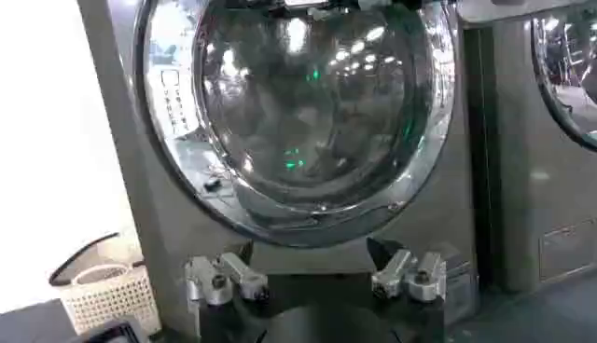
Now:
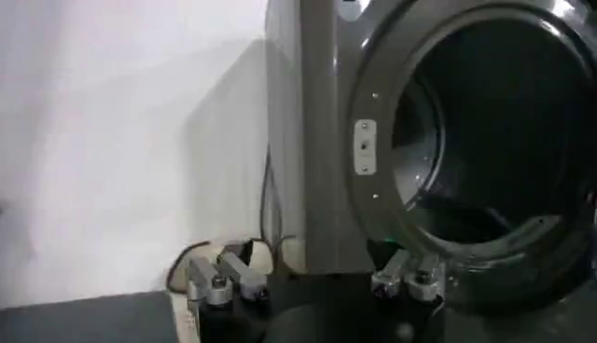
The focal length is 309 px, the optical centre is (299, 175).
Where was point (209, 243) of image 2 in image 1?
[114, 236]
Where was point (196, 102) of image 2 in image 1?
[69, 94]
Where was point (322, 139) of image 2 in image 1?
[118, 107]
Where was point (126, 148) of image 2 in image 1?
out of view
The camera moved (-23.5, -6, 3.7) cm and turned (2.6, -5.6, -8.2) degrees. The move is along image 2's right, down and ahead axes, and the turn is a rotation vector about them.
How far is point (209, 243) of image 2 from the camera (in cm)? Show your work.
In image 1: (114, 236)
Lens distortion: small
Corrected for the turn = (114, 236) rotated by (-2.6, 5.6, 8.2) degrees = (144, 223)
Parallax in x = 144 - 209 = -65 px
Pixels from centre = 144 - 299 = -155 px
Depth = (focal length · move right - pixels from centre · move ahead) / parallax = (309 · (-23.5) - (-155) · 3.7) / (-65) = (-7261.5 - (-573.5)) / (-65) = -6688 / (-65) = 102.9 cm
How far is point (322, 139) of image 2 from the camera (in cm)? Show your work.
In image 1: (118, 107)
Lens distortion: small
Corrected for the turn = (118, 107) rotated by (-2.6, 5.6, 8.2) degrees = (168, 103)
Parallax in x = 168 - 322 = -154 px
Pixels from centre = 168 - 299 = -131 px
Depth = (focal length · move right - pixels from centre · move ahead) / parallax = (309 · (-23.5) - (-131) · 3.7) / (-154) = (-7261.5 - (-484.7)) / (-154) = -6776.8 / (-154) = 44.0 cm
